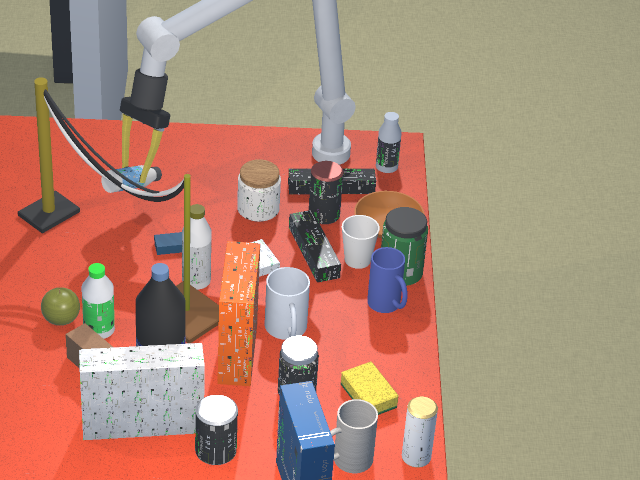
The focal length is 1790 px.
[request] Depth estimate for the can located at (326, 191), please. Reply in plain English.
[reply] 3.61 meters.
[request] Depth estimate for the cup located at (359, 240), please. Reply in plain English.
[reply] 3.51 meters.
[request] Depth estimate for the block located at (168, 243), please. Reply in plain English.
[reply] 3.57 meters.
